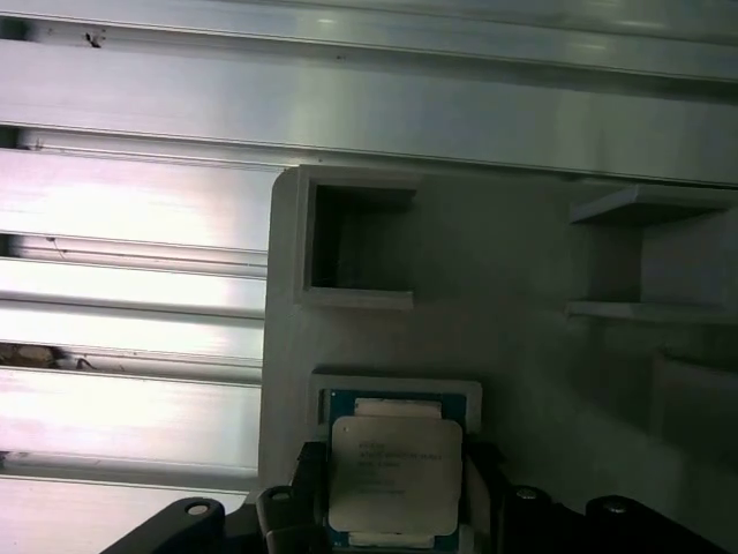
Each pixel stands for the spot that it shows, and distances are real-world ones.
The distance from the spot at (484,124) to the spot at (300,503) is 141 mm.
The spot at (300,503) is at a depth of 107 mm.
The z-distance from the camera to the spot at (65,203) is 167 mm.
The camera's distance to the spot at (152,107) comes out to 167 mm.
From the lens, the spot at (407,287) is about 162 mm away.
